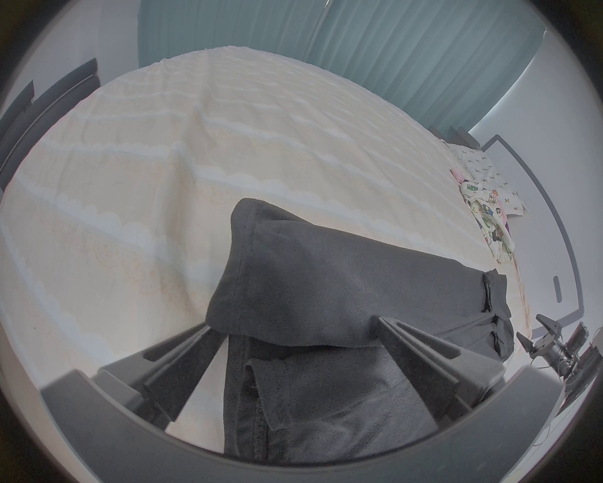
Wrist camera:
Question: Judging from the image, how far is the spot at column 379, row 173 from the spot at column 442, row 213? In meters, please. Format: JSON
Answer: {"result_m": 0.16}

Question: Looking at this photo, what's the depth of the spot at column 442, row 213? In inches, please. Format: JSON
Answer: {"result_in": 9}

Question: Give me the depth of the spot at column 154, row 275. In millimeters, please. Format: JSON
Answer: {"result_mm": 70}

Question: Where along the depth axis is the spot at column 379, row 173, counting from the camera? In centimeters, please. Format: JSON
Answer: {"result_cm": 20}

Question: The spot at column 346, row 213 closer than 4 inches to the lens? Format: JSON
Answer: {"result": false}

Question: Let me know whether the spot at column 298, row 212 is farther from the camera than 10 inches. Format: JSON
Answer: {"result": false}

